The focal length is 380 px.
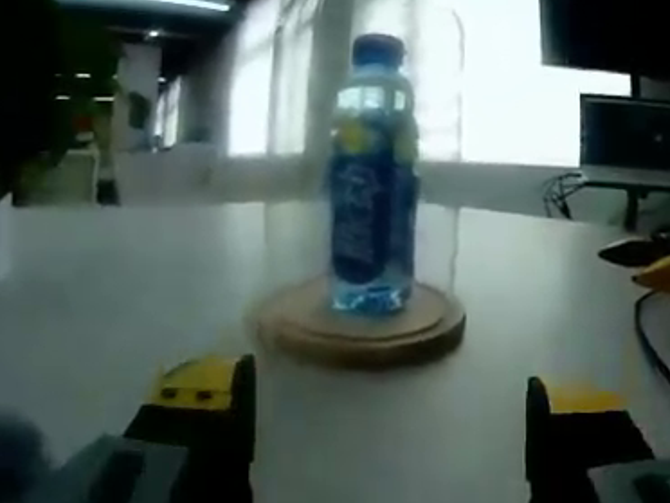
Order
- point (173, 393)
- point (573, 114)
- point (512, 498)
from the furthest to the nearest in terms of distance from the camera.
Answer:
point (573, 114) → point (512, 498) → point (173, 393)

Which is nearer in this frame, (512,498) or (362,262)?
(512,498)

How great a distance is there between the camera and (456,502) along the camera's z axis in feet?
0.40

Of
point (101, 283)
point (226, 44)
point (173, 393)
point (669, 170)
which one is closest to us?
point (173, 393)

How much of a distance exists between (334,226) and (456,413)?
156 mm

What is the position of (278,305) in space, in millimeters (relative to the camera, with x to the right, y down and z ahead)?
(-46, 43, 301)

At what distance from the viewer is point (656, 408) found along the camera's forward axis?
142 mm

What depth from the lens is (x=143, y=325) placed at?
0.27 meters

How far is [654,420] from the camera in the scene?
0.438 feet

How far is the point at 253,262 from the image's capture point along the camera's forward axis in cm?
48.4

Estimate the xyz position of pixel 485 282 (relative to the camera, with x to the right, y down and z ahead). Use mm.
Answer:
(166, 37, 402)

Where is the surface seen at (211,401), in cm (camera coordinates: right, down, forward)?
(-3.2, 3.8, 8.9)

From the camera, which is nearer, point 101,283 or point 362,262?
point 362,262

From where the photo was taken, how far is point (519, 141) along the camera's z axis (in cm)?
142.3

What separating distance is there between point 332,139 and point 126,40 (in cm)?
544.5

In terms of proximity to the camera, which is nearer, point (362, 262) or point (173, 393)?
point (173, 393)

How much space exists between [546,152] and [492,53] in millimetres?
546

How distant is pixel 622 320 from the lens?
0.860 feet

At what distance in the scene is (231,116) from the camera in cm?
398.3

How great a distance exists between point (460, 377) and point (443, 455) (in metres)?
0.07

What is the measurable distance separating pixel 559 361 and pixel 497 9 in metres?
1.77

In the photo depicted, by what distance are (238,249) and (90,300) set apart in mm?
264

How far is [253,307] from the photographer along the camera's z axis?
333mm
